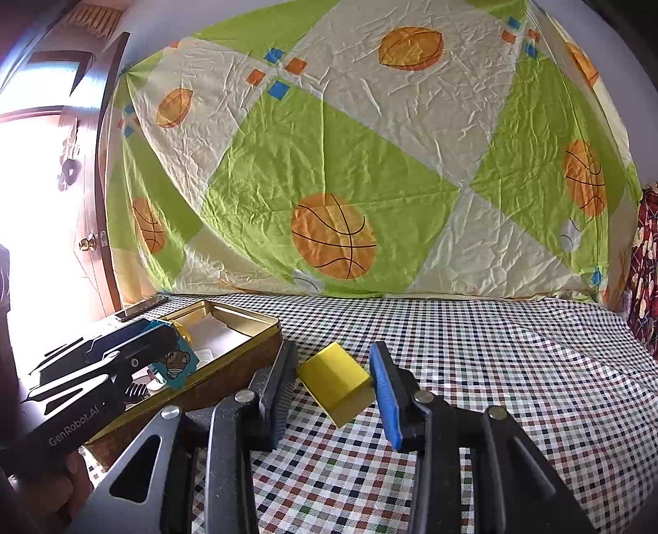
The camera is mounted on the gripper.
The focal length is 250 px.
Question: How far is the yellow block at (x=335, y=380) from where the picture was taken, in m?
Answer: approx. 0.104 meters

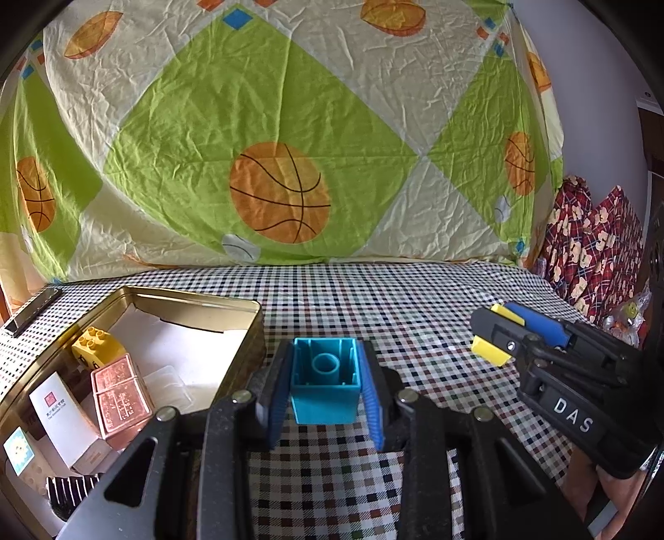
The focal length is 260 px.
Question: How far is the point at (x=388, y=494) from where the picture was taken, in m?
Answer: approx. 0.120 meters

